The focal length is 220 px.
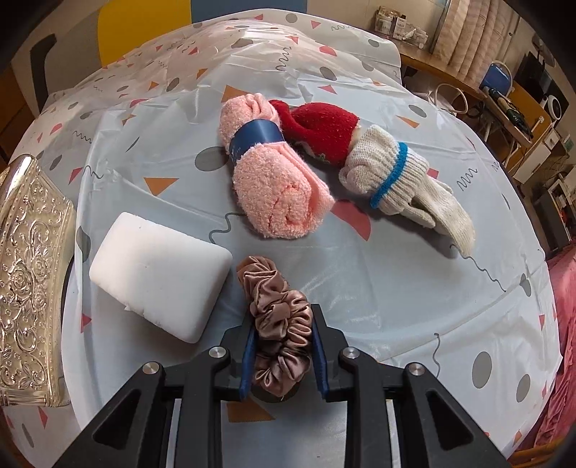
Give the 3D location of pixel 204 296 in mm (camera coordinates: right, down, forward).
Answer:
(-41, 23, 110)

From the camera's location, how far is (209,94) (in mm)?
188

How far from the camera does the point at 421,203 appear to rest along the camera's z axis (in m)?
0.13

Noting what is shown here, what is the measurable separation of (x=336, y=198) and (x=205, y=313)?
0.12m

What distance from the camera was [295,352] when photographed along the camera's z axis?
0.09 m

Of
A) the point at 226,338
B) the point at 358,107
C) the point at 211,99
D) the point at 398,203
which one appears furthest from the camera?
the point at 358,107

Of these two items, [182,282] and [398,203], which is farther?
[398,203]

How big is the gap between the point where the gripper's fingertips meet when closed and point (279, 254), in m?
0.04

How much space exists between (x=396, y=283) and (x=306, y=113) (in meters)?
0.14

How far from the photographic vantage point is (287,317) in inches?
3.88

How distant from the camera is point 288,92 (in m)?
0.22

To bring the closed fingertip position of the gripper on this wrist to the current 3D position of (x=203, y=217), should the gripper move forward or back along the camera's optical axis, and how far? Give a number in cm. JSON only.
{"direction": "forward", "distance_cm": 2.2}

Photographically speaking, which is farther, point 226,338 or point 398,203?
point 398,203

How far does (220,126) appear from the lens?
15.8 centimetres

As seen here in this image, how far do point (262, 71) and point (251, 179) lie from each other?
202mm

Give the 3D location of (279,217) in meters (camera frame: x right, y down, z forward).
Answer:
(-0.002, -0.018, 0.120)

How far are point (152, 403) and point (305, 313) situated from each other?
3.04 inches

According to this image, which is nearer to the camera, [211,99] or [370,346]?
[370,346]

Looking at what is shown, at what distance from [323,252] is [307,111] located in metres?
0.11

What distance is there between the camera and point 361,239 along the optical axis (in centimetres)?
14.8

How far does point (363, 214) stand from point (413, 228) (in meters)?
0.04

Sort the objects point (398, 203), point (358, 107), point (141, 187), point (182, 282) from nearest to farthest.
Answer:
1. point (182, 282)
2. point (398, 203)
3. point (141, 187)
4. point (358, 107)

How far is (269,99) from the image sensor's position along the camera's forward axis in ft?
0.69

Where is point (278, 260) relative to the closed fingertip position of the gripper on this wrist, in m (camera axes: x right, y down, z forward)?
(-0.004, -0.031, 0.010)

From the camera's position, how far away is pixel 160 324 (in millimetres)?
102

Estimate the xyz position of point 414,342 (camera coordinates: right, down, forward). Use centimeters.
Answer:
(8.7, 6.0, 11.8)

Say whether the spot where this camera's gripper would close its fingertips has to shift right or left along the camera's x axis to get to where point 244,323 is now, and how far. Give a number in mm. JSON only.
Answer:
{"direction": "left", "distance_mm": 19}
